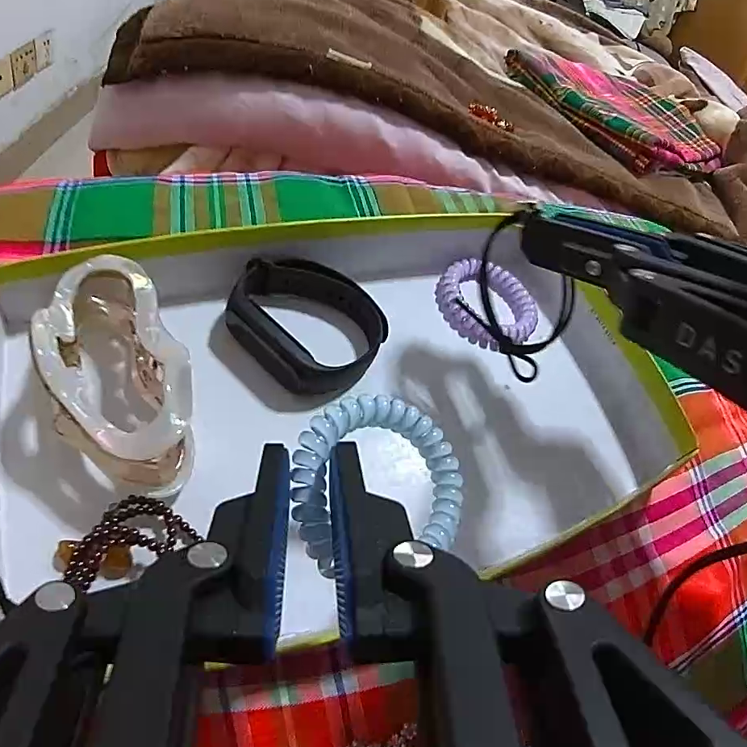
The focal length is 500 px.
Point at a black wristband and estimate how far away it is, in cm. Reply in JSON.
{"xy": [302, 279], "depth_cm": 21.6}
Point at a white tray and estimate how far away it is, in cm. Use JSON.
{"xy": [553, 453], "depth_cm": 19.2}
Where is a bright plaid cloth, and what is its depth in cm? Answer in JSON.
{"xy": [647, 130], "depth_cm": 49.7}
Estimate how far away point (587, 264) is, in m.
0.149
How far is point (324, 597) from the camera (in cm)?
14.5
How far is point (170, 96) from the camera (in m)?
0.386
